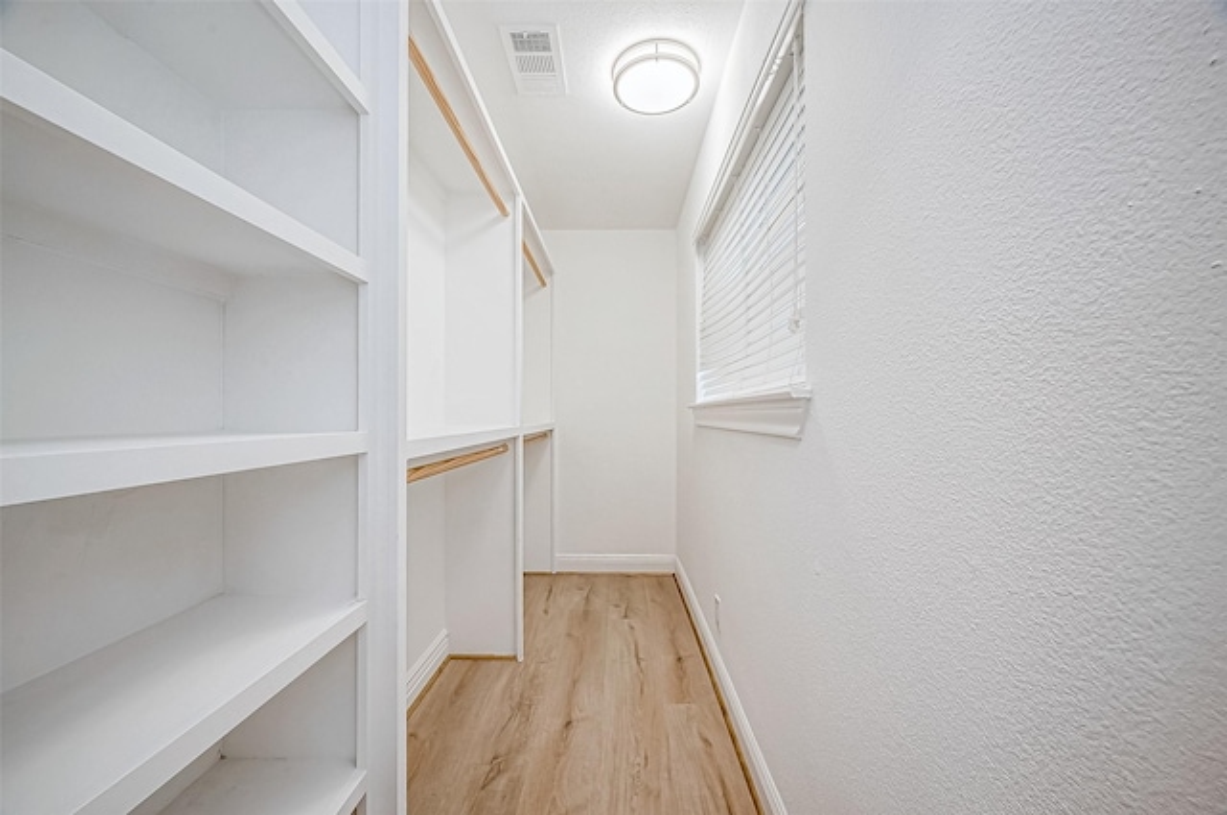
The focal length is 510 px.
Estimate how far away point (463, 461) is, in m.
1.295
